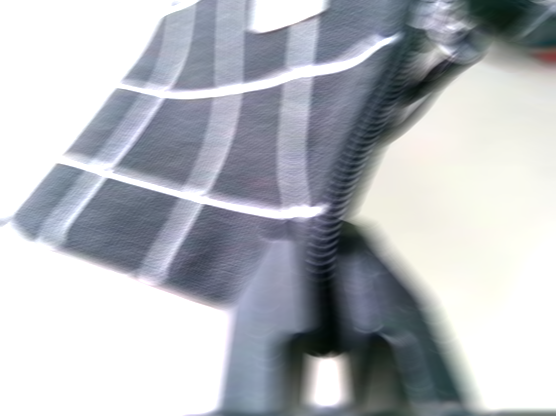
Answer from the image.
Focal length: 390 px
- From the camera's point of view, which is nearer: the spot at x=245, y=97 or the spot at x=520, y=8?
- the spot at x=245, y=97
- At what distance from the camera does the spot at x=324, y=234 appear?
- around 7.4 cm
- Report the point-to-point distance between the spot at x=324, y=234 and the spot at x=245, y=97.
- around 7.6 cm
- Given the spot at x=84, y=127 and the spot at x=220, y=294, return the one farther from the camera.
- the spot at x=84, y=127
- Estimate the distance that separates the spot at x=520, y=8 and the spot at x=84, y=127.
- around 19.5 cm
